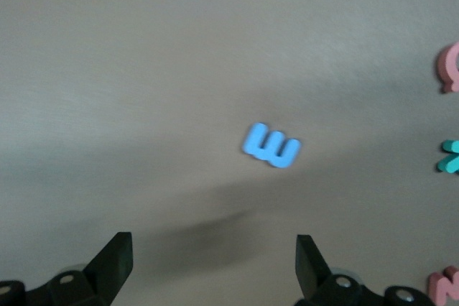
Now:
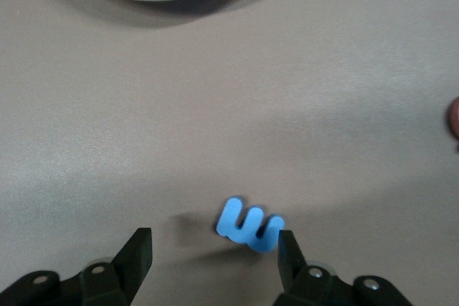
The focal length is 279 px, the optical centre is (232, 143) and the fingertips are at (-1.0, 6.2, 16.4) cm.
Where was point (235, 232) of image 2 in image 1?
[258, 150]
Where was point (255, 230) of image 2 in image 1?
[276, 150]
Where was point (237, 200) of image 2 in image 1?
[261, 124]
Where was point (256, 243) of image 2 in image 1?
[277, 160]
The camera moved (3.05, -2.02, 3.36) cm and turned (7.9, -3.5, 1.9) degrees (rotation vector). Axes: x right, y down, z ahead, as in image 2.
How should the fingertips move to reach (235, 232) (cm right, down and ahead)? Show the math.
Match in image 1: (258, 150)
Lens distortion: small
Corrected for the turn = (258, 150) rotated by (-7.9, 3.5, -1.9) degrees = (277, 188)
Disparity in y = 188 - 232 = -44 px
Pixels from centre = 188 - 143 = 45 px
Depth = (focal length × move down - pixels from centre × move ahead) / disparity = (279 × (-2.02) - 45 × 3.36) / (-44) = (-563.58 - 151.2) / (-44) = -714.78 / (-44) = 16.2 cm
Right of the camera = (x - centre x) × depth / focal length = (235 - 232) × 16.2 / 279 = 0.2 cm
Down from the camera = (y - centre y) × depth / focal length = (232 - 143) × 16.2 / 279 = 5.2 cm
From the fingertips = (right, down, depth) - fingertips = (0.2, 5.2, 16.2) - (-1.0, 6.2, 16.4) = (1.2, -1.0, -0.2) cm
Is that point where the fingertips would close? maybe
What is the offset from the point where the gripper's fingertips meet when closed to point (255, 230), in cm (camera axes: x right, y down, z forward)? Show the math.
Match in image 1: (276, 150)
Lens distortion: small
Corrected for the turn = (276, 150) rotated by (-7.9, 3.5, -1.9) degrees = (295, 187)
Disparity in y = 187 - 230 = -43 px
Pixels from centre = 187 - 143 = 44 px
Depth = (focal length × move down - pixels from centre × move ahead) / disparity = (279 × (-2.02) - 44 × 3.36) / (-43) = (-563.58 - 147.84) / (-43) = -711.42 / (-43) = 16.5 cm
Right of the camera = (x - centre x) × depth / focal length = (255 - 232) × 16.5 / 279 = 1.4 cm
Down from the camera = (y - centre y) × depth / focal length = (230 - 143) × 16.5 / 279 = 5.1 cm
From the fingertips = (right, down, depth) - fingertips = (1.4, 5.1, 16.5) - (-1.0, 6.2, 16.4) = (2.4, -1.1, 0.1) cm
Is that point where the fingertips would close? maybe
